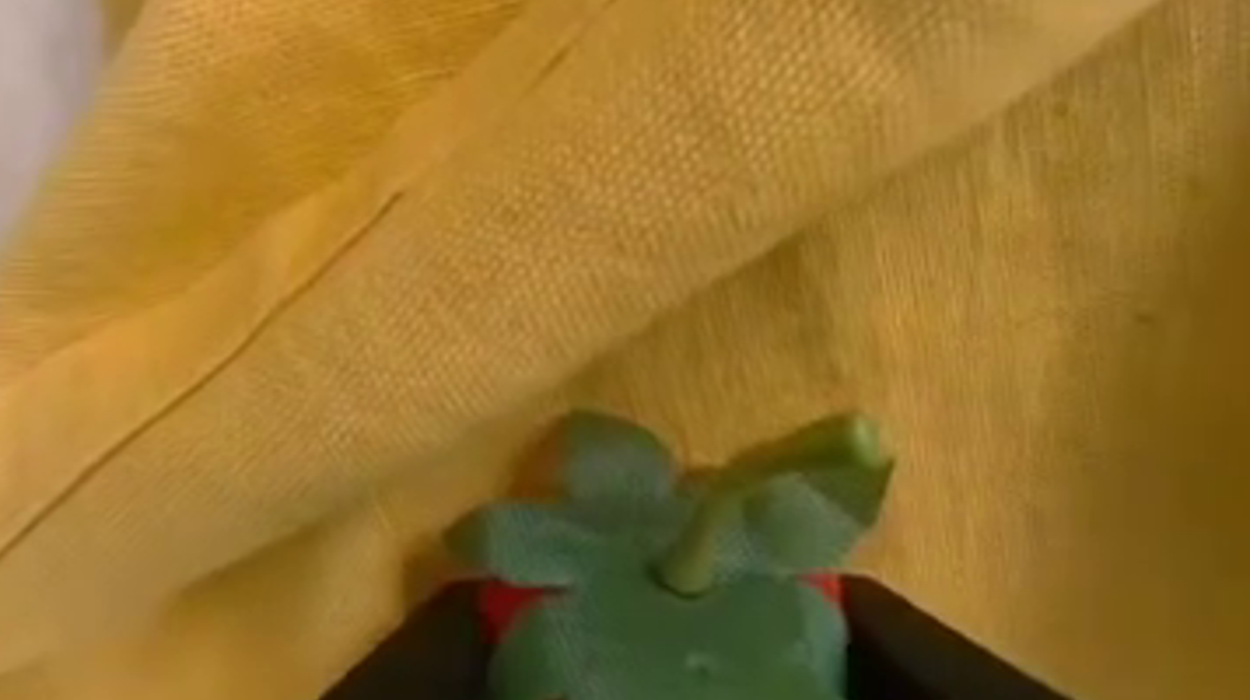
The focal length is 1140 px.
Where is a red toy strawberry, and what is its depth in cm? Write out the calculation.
Position in the image: (663, 610)
Edges: (487, 621), (844, 626)
Apparent size = √((844 − 487)² + (626 − 621)²) = 357 px
Physical size ≈ 3.0 cm
Distance from the camera = focal length × physical size ÷ apparent size = 1140 × 3.0 ÷ 357 = 9.6 cm
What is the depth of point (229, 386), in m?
0.087
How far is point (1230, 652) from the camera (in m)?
0.108
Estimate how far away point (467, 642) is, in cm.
9.2
